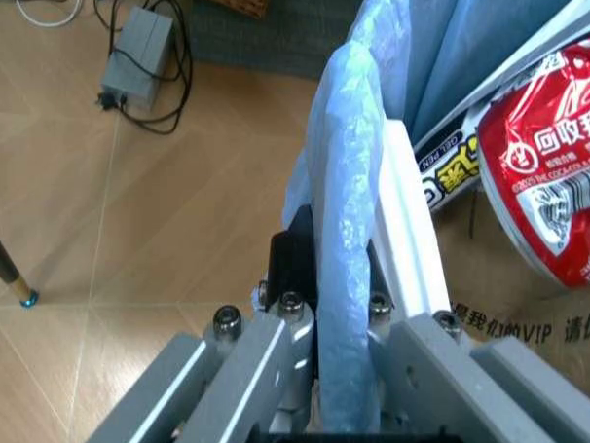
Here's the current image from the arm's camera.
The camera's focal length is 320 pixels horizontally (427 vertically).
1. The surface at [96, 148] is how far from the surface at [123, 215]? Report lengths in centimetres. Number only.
17.0
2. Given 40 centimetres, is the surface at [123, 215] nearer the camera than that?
No.
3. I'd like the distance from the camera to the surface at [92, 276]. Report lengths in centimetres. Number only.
73.2
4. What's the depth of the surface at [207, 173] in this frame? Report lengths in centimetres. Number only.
88.5
